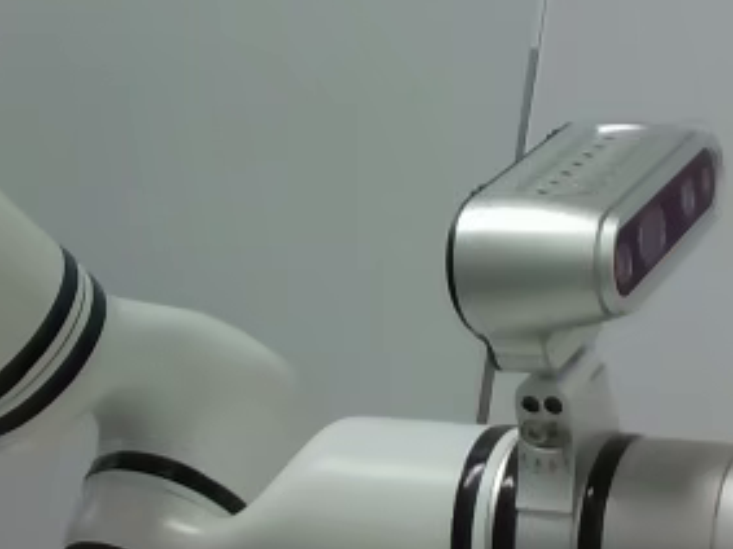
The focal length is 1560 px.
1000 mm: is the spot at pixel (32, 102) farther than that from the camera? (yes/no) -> no
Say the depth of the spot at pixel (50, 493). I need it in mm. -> 726 mm
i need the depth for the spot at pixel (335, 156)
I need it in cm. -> 69.9 cm
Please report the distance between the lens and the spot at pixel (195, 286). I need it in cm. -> 71.3 cm
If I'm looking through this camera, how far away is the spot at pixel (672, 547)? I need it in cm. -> 38.9 cm
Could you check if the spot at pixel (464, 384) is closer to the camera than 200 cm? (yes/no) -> yes
